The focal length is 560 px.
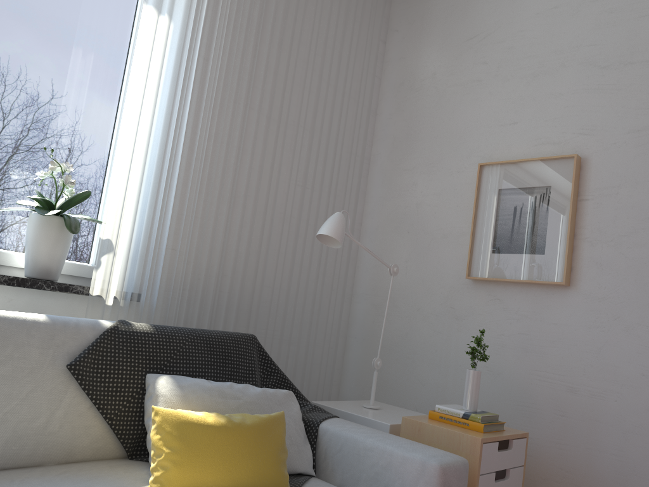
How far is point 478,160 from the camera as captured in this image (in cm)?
259

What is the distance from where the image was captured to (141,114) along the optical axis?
1993mm

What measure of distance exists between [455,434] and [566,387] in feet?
2.03

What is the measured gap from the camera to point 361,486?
1.69m

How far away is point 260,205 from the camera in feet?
7.93

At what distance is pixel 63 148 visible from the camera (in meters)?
2.13

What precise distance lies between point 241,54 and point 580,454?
2031 mm

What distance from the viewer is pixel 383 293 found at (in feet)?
9.28

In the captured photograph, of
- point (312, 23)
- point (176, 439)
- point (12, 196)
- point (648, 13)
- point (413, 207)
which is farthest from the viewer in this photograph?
point (413, 207)

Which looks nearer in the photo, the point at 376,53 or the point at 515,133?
the point at 515,133

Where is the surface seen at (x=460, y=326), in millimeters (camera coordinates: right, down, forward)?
(605, 324, 2501)

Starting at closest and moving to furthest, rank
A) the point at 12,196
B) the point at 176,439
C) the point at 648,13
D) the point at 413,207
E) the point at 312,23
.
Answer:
the point at 176,439 < the point at 12,196 < the point at 648,13 < the point at 312,23 < the point at 413,207

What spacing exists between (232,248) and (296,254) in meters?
0.37

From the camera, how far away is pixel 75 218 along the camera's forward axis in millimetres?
1935

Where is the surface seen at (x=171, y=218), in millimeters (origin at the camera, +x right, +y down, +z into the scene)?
(-578, -132, 2124)

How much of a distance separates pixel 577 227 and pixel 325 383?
134 centimetres

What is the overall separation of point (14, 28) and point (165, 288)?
42.0 inches

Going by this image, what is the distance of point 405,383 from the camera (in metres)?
2.65

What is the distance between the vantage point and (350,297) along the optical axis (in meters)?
2.95

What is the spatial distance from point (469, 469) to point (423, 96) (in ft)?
6.10

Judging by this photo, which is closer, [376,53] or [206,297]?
[206,297]

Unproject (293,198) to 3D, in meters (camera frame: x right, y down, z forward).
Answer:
(-0.14, -0.24, 2.53)

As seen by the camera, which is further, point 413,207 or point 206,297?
point 413,207
